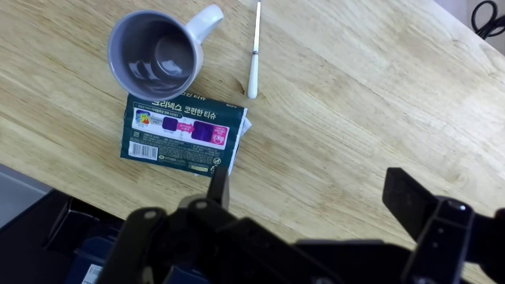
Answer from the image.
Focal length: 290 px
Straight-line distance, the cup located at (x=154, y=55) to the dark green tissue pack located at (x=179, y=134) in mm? About 109 mm
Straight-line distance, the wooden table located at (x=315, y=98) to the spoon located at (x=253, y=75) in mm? About 97 mm
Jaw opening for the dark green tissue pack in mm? About 111 mm
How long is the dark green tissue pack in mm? About 161 mm
